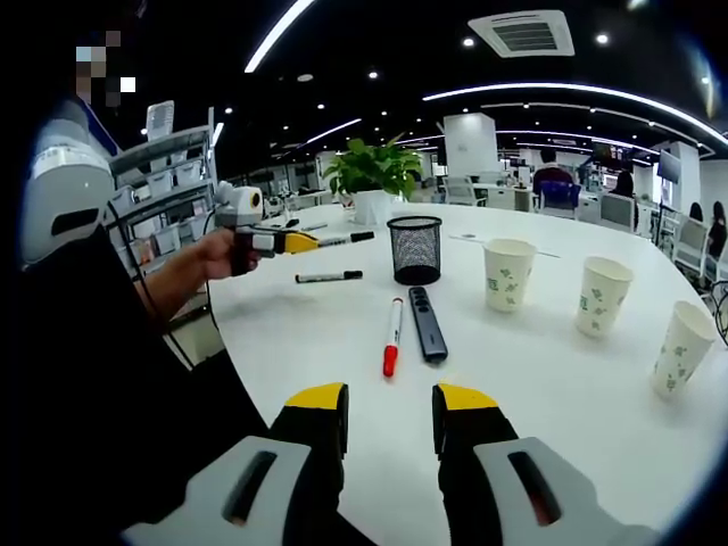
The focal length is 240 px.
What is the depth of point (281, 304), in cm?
36.9
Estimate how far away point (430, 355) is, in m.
0.22
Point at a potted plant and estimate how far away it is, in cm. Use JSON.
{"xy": [370, 173], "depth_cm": 76.8}
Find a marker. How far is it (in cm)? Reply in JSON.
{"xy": [395, 321], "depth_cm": 27.8}
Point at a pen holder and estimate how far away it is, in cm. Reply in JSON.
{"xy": [415, 233], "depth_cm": 35.2}
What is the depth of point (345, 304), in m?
0.35
